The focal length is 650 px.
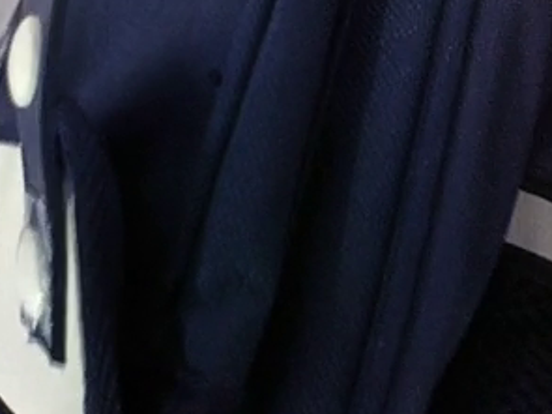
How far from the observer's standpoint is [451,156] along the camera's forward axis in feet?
0.321

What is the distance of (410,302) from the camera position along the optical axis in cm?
9.6

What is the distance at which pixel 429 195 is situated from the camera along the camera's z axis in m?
0.097

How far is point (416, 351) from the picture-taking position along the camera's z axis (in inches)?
3.79

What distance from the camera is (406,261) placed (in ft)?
0.314

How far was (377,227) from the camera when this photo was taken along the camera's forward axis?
96 millimetres

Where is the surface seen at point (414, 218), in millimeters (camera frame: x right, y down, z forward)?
(21, 2, 96)

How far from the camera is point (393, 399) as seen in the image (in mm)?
95

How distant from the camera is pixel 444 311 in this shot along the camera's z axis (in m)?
0.097

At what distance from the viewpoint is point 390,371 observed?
9.5cm
